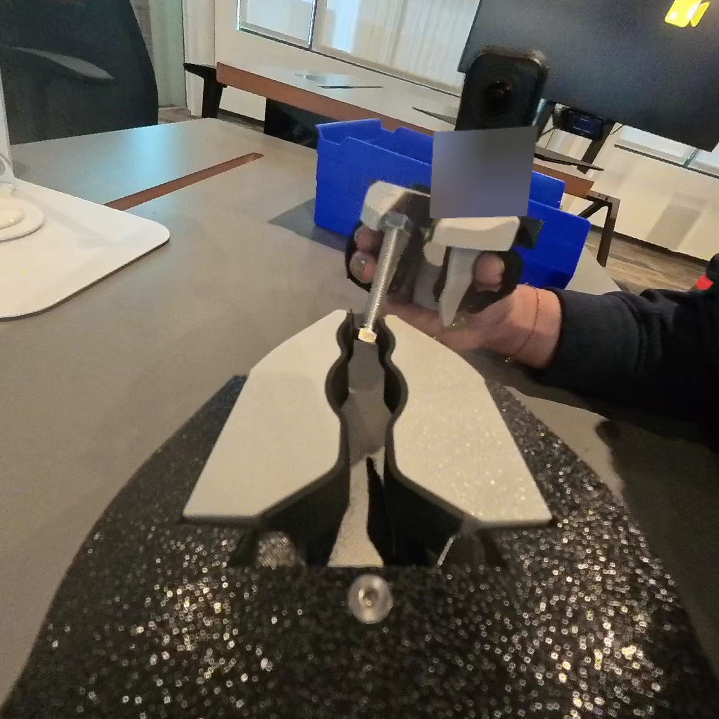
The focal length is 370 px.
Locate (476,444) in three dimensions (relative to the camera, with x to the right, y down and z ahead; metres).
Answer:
(0.025, 0.018, 0.078)

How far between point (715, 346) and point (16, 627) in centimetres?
41.6

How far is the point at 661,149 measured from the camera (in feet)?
10.508

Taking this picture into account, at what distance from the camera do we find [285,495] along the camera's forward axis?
0.068 m

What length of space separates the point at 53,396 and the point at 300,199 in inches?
15.33

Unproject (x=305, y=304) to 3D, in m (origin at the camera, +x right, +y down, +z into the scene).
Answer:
(-0.044, -0.046, 0.302)

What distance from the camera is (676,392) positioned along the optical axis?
0.944 feet

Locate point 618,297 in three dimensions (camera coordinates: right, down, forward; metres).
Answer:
(0.212, -0.051, 0.294)

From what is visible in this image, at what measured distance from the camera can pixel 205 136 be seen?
1.996 feet

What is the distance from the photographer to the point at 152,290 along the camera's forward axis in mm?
267

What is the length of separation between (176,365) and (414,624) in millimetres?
209

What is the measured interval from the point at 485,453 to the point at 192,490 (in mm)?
57

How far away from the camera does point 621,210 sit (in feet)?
11.447

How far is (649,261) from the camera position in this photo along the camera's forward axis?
3330 millimetres

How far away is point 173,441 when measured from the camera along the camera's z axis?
0.079 m

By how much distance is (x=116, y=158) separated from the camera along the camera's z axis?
0.441 metres

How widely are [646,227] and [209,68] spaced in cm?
415.7

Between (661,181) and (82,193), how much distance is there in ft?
14.785
